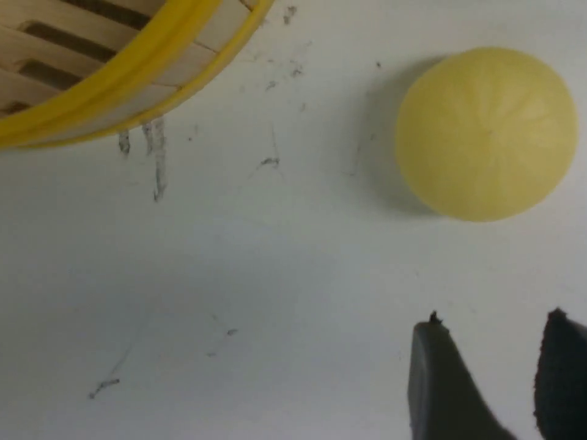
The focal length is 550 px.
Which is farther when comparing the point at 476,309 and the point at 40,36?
the point at 476,309

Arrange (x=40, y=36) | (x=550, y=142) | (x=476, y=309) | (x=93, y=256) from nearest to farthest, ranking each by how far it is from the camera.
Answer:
1. (x=550, y=142)
2. (x=40, y=36)
3. (x=476, y=309)
4. (x=93, y=256)

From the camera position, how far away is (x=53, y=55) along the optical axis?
19.7cm

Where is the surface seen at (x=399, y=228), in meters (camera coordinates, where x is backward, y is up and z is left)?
(-0.217, -0.003, -0.041)

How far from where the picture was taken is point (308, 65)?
0.213 m

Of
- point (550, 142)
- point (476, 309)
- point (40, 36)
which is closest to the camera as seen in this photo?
point (550, 142)

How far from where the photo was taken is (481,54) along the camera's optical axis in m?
0.181

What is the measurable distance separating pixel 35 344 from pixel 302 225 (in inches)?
5.42

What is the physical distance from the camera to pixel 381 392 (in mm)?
230

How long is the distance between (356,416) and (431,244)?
80 mm

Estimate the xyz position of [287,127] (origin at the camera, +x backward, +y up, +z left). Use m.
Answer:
(-0.218, 0.036, 0.002)

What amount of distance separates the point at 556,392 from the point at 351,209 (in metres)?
0.124

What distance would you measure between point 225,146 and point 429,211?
0.275 feet

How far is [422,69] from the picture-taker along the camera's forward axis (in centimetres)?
20.7

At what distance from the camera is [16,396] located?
25.9cm

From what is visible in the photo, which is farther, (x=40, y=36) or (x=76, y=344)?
(x=76, y=344)

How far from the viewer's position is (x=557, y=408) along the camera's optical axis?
0.102 m

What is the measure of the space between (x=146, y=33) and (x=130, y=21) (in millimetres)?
46

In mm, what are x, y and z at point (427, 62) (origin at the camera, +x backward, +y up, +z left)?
(-206, 58, -49)

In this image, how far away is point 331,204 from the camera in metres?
0.220

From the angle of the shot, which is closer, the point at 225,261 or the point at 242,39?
the point at 242,39

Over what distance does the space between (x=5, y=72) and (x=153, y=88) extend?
0.203ft

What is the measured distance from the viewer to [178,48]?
16.0cm
